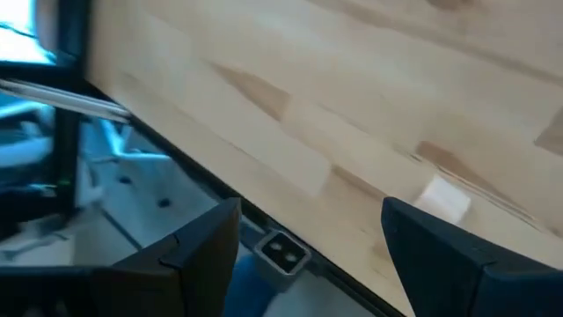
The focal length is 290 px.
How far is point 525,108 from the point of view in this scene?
0.634 feet

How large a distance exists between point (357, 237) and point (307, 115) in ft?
0.41

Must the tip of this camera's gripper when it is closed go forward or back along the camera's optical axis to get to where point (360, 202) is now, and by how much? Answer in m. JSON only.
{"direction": "forward", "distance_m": 0.156}

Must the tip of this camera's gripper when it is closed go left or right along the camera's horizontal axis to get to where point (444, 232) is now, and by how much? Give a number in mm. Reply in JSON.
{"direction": "right", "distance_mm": 31}

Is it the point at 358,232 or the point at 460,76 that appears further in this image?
the point at 358,232

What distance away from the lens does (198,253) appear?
6.8 cm

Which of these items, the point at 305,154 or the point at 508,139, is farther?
the point at 305,154

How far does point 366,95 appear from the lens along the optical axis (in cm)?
24.4

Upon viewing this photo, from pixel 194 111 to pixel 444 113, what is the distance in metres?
0.27

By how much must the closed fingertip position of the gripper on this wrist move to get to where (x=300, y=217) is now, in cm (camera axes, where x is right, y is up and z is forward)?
(0.3, -4.2, 19.3)

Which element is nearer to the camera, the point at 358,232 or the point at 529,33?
the point at 529,33

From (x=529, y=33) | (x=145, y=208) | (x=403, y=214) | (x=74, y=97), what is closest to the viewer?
(x=403, y=214)

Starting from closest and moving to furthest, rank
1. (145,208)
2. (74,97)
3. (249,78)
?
(249,78)
(74,97)
(145,208)

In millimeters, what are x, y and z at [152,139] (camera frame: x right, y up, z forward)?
(-191, 29, 403)

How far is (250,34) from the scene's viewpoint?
29.0 centimetres

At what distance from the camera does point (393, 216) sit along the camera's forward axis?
9.3 centimetres

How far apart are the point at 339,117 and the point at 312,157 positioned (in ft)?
0.16

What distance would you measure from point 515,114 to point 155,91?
0.39 meters

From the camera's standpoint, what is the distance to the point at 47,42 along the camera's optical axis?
0.45m

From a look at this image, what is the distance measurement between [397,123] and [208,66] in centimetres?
21.7

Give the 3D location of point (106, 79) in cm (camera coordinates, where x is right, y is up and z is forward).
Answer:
(-27.5, 12.2, 43.1)

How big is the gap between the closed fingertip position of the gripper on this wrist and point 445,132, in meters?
0.16

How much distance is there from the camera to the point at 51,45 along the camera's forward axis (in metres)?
0.45

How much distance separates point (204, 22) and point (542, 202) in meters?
0.35

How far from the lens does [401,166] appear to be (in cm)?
24.1

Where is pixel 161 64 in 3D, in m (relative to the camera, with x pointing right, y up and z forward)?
(-0.162, 0.122, 0.364)

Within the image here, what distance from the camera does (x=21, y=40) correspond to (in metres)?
0.43
